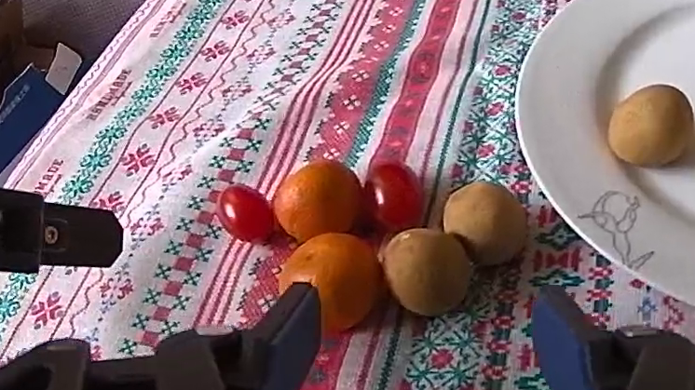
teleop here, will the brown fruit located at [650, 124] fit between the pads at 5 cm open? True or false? true
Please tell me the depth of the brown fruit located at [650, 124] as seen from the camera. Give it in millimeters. About 220 mm from the camera.
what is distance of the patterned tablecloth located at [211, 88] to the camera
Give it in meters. The patterned tablecloth located at [211, 88] sits about 0.340 m away.
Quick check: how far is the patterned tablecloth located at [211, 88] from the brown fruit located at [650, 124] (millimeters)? roughly 219 mm
